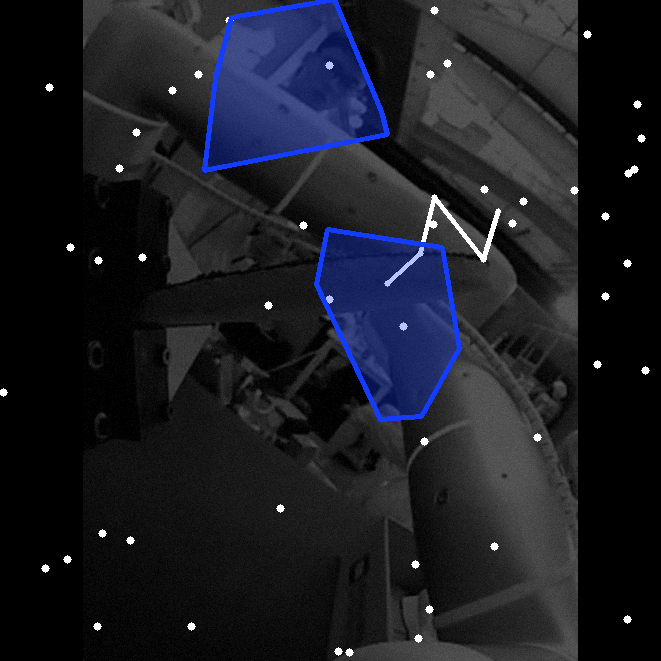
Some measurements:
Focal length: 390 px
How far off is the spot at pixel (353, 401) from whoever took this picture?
Around 9.0 feet.
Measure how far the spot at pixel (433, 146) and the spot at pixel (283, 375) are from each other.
Around 18.1 feet.
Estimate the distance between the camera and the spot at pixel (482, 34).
Around 13.2 feet.
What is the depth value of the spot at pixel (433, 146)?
Around 20.7 feet.
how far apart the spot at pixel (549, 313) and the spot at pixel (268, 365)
Around 17.7 feet.
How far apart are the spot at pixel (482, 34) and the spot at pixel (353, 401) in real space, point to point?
Around 16.9 feet.
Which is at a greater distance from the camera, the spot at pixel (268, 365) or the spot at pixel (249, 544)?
The spot at pixel (268, 365).
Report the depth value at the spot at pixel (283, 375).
Around 9.0 feet.
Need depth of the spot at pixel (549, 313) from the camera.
Around 19.7 feet.
